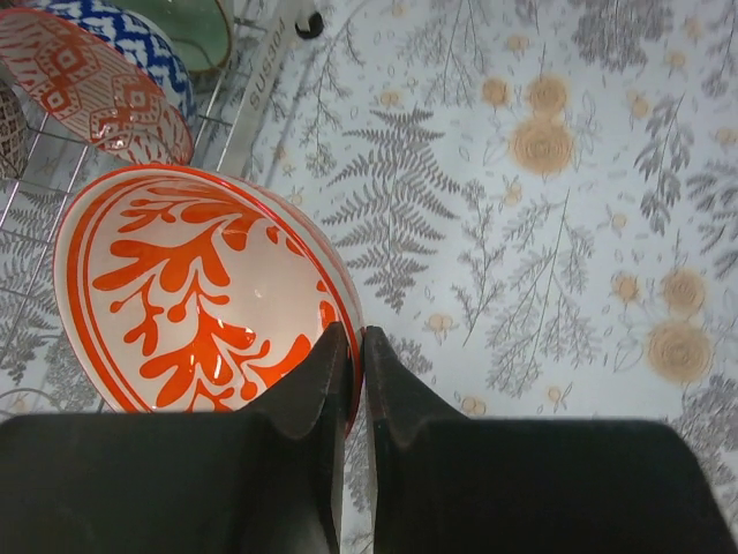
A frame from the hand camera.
Q: Depth reading at the surface at (498, 382)? Measure in inches.
A: 12.3
Q: Quick one: depth of the surface at (557, 170)? Measure in inches.
A: 13.1
Q: The surface at (59, 187) — depth? Measure in inches.
A: 14.6
Q: How far is the surface at (670, 157) beyond the surface at (198, 215) as seen from the camera? Measure in inches.
A: 6.5
Q: Could you check if the surface at (480, 233) is closer to the camera than 6.9 inches? (Y/N)
A: N
Q: What is the distance between the camera and the surface at (46, 184)? Measure in inches.
A: 14.7
